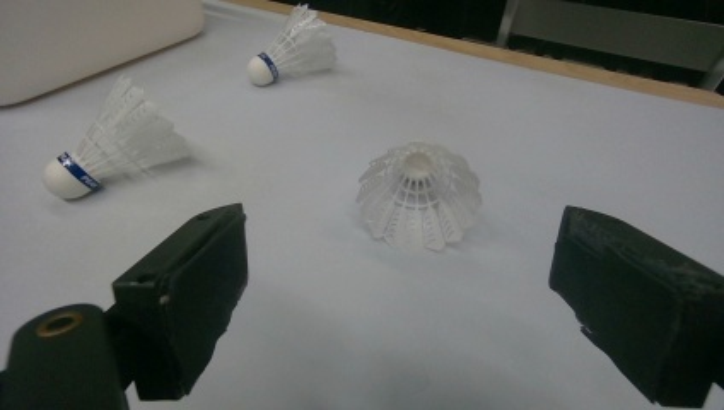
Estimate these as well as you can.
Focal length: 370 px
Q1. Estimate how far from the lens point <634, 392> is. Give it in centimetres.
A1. 16.0 centimetres

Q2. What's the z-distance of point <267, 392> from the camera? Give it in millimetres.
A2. 155 millimetres

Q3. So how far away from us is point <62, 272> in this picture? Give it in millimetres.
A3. 194 millimetres

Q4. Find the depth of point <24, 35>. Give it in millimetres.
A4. 290 millimetres

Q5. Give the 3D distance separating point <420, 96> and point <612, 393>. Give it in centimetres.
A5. 26.8 centimetres

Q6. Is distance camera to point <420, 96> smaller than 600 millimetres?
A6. Yes

